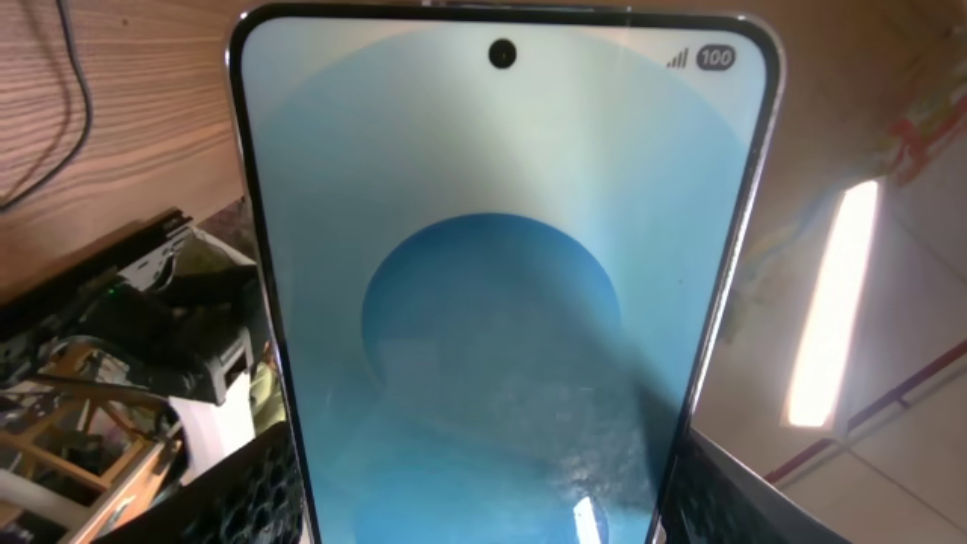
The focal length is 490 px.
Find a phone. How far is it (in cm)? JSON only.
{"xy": [502, 153], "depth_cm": 6.6}
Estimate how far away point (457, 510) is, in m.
0.09
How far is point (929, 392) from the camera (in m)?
1.82
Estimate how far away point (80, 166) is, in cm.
36.3
